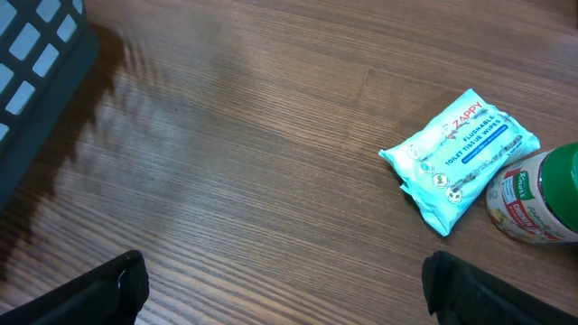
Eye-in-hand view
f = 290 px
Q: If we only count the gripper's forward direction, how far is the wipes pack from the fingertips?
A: Looking down the gripper's axis, the fingertips are behind the wipes pack by 5.8 inches.
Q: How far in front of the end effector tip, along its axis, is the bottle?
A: Counting only the direction the gripper points, the bottle is ahead of the jaw tips by 4.1 inches.
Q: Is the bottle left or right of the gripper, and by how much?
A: The left/right gap between the gripper fingers and the bottle measures 6.8 inches right.
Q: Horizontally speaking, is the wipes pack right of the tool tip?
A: yep
